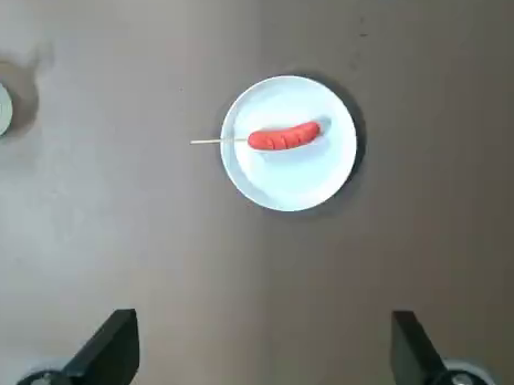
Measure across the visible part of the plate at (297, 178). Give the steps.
Actual span ≈ 18.5 cm
Edge pixels: (288, 75), (288, 210)
Span in pixels = 210 − 75 = 135 px
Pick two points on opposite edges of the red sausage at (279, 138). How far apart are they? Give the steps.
Actual span ≈ 9.6 cm
Edge pixels: (249, 144), (320, 131)
Span in pixels = √((320 − 249)² + (144 − 131)²) = 72 px
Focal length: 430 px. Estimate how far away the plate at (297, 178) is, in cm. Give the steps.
Distance from the camera = focal length × actual span ÷ span in pixels = 430 × 18.5 ÷ 135 = 58.9 cm
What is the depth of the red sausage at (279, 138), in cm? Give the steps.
Distance from the camera = focal length × actual span ÷ span in pixels = 430 × 9.6 ÷ 72 = 57.3 cm
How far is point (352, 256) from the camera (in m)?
0.618
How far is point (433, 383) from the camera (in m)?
0.099
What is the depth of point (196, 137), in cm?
60.3
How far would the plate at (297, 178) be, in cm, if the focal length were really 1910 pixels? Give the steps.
Distance from the camera = focal length × actual span ÷ span in pixels = 1910 × 18.5 ÷ 135 = 261.7 cm
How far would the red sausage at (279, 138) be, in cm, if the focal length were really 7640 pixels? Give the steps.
Distance from the camera = focal length × actual span ÷ span in pixels = 7640 × 9.6 ÷ 72 = 1018.7 cm
